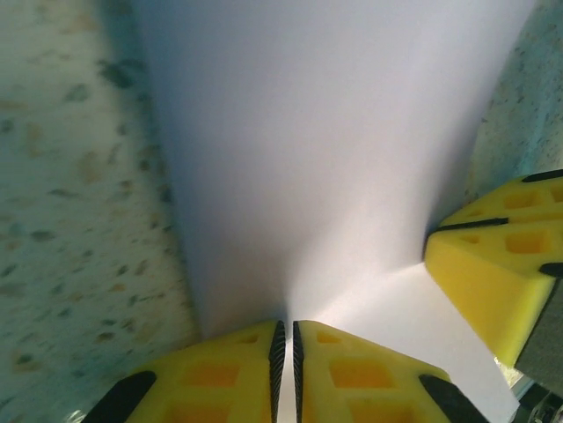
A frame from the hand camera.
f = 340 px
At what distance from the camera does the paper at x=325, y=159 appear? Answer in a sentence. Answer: The distance from the camera to the paper at x=325, y=159 comes out to 7.9 centimeters.
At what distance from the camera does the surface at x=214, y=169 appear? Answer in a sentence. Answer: The distance from the camera to the surface at x=214, y=169 comes out to 6.6 centimeters.
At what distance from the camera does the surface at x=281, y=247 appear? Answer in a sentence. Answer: The distance from the camera to the surface at x=281, y=247 comes out to 8.2 centimeters.
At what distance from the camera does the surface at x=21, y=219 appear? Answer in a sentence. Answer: The distance from the camera to the surface at x=21, y=219 comes out to 5.2 centimeters.
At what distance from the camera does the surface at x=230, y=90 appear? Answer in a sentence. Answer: The distance from the camera to the surface at x=230, y=90 comes out to 6.2 centimeters.
